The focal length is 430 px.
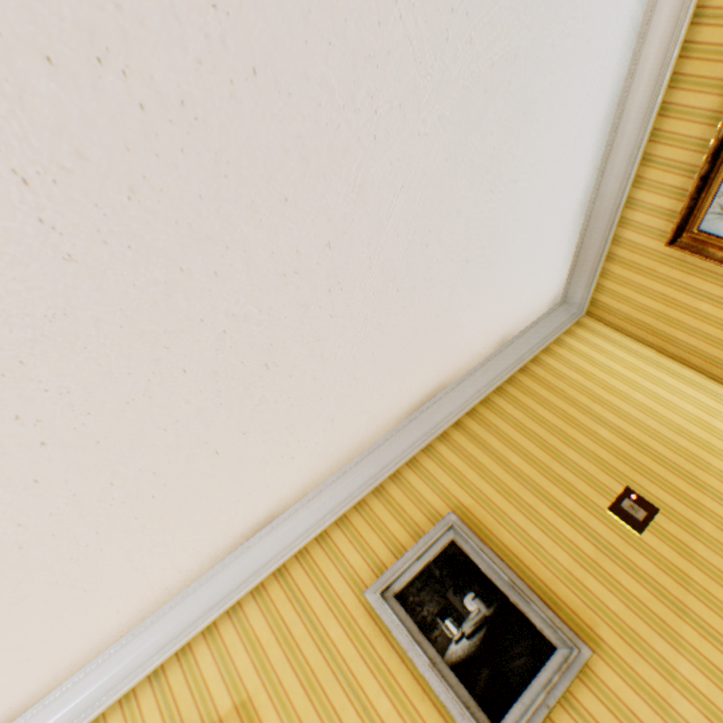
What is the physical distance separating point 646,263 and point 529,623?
269cm

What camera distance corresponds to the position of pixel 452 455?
10.4 feet

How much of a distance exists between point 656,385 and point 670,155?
170cm

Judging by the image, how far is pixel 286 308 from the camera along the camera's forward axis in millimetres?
1935

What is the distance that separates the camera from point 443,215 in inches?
89.2

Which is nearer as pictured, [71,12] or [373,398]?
[71,12]

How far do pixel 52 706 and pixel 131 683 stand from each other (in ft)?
1.25

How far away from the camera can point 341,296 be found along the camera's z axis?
6.94ft

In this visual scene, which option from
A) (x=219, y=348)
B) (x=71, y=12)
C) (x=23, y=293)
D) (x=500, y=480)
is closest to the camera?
(x=71, y=12)

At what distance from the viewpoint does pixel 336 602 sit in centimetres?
261

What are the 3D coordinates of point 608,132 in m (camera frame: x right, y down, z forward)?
(1.70, -1.57, 2.85)

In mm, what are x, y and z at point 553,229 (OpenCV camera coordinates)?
(1448, -999, 3151)

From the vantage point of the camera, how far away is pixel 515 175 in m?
2.48

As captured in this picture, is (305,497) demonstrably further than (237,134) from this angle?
Yes

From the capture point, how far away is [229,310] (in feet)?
5.75

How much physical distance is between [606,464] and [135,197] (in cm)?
317

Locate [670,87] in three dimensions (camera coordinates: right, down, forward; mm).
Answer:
(1914, -1700, 2549)

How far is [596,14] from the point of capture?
2.15 meters

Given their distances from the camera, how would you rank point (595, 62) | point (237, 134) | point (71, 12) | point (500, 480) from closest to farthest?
point (71, 12) < point (237, 134) < point (595, 62) < point (500, 480)

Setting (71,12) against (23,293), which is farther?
(23,293)

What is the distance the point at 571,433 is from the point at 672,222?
5.46 ft

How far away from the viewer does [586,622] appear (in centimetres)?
240

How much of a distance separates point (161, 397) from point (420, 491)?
74.5 inches
